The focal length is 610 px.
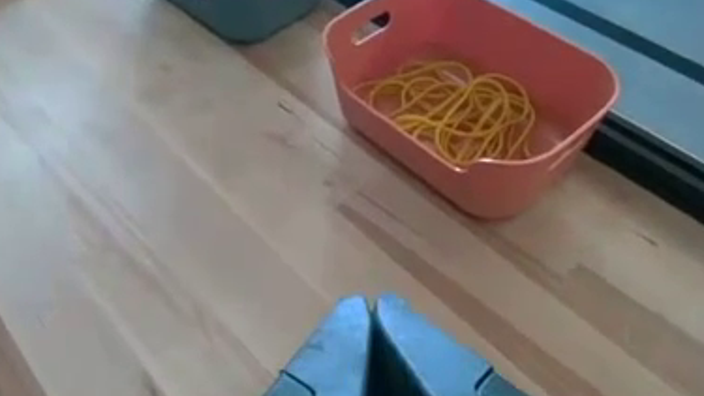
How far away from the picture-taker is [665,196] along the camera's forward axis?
0.353m

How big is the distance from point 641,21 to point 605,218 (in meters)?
1.760

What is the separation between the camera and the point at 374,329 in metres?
0.087

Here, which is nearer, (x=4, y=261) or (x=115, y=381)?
(x=115, y=381)

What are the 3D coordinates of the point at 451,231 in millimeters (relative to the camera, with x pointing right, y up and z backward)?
(54, -19, -342)

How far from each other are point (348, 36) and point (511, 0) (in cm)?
171.7

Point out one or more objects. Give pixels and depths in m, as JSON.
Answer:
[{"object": "orange basket", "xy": [468, 92], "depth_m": 0.375}]

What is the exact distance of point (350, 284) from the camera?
32.1 centimetres

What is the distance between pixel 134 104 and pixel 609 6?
184.0cm

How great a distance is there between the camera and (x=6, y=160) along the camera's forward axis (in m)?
0.380

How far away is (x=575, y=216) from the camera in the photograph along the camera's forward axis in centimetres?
34.8

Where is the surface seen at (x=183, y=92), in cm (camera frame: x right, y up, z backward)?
(-11.8, 7.3, -41.9)

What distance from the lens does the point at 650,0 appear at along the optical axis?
1932mm

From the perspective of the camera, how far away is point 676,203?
0.350 metres

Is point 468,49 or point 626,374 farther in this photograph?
point 468,49

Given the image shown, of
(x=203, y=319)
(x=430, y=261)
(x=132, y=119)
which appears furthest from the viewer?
(x=132, y=119)

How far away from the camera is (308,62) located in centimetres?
43.7

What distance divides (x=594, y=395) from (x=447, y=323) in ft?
0.239
